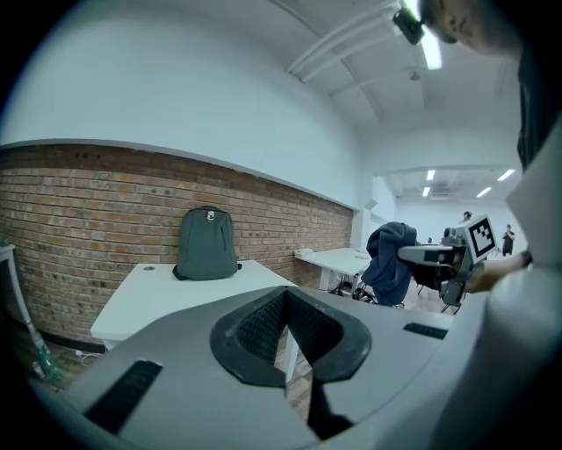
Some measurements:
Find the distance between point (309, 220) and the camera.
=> 145.6 cm
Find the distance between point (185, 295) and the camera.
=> 40.7 cm
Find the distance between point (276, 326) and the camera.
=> 8.7 cm
